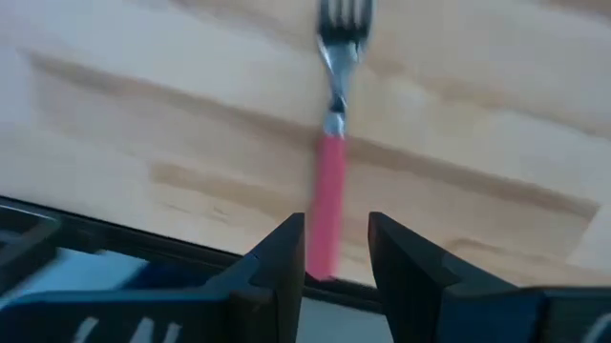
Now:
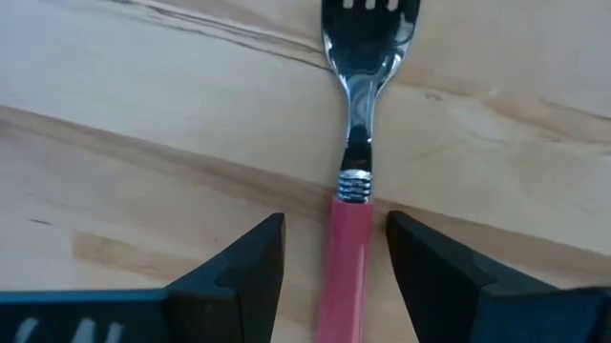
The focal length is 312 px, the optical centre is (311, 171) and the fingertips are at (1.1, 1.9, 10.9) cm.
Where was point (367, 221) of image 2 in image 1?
[343, 155]
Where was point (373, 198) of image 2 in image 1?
[347, 138]
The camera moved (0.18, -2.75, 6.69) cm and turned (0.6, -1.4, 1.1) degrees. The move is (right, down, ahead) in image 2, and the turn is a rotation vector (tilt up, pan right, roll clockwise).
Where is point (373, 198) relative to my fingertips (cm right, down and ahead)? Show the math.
Match in image 1: (347, 138)
Lens distortion: small
With the camera's turn undone = (347, 138) rotated by (-0.6, 1.4, -1.1) degrees = (354, 140)
Shift in y = 140 - 198 = -58 px
Pixels from centre = 140 - 171 = -31 px
Depth = (focal length * move down - pixels from centre * move ahead) / shift = (312 * (-2.75) - (-31) * 6.69) / (-58) = (-858 - (-207.39)) / (-58) = -650.61 / (-58) = 11.2 cm
Right of the camera = (x - centre x) * depth / focal length = (373 - 311) * 11.2 / 312 = 2.2 cm
Down from the camera = (y - centre y) * depth / focal length = (198 - 171) * 11.2 / 312 = 1.0 cm
From the fingertips = (right, down, depth) - fingertips = (2.2, 1.0, 11.2) - (1.1, 1.9, 10.9) = (1.1, -0.9, 0.3) cm
Would closing now pinch that exact spot? maybe
